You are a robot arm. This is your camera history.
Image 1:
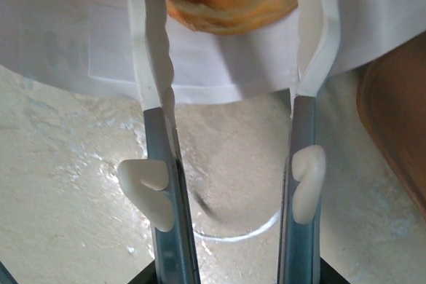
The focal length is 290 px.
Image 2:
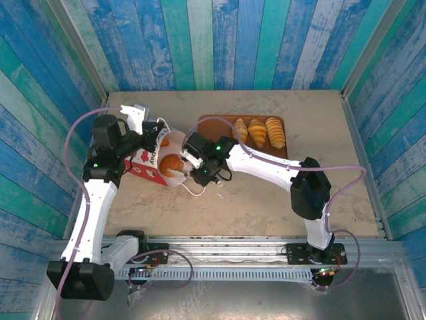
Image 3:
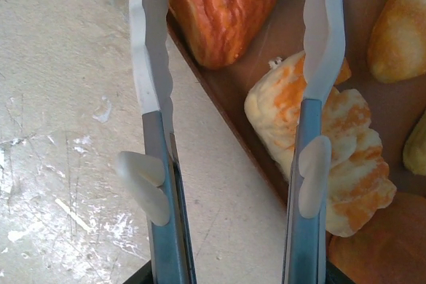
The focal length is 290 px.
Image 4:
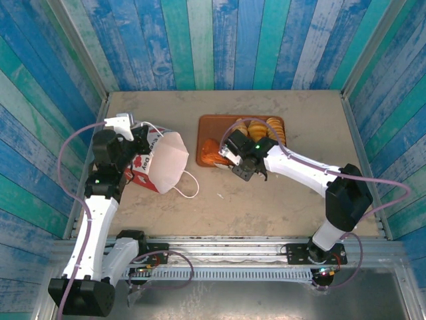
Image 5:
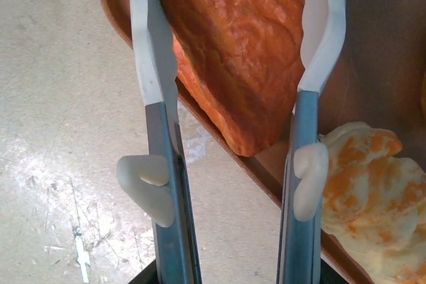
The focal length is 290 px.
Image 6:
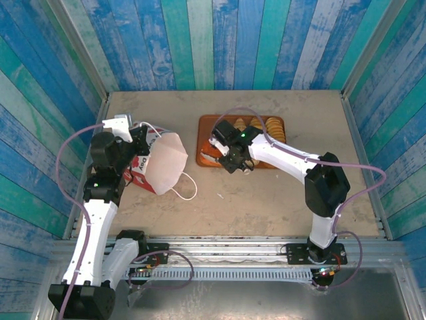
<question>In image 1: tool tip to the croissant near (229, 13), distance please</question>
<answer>about 5.5 inches</answer>
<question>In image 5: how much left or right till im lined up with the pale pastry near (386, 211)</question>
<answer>2.9 inches to the right</answer>
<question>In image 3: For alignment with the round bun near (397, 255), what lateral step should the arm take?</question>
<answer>4.0 inches to the right</answer>
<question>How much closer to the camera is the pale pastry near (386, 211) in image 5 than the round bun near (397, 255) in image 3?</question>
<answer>1.5 inches</answer>
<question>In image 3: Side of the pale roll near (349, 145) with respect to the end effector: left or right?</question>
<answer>right</answer>
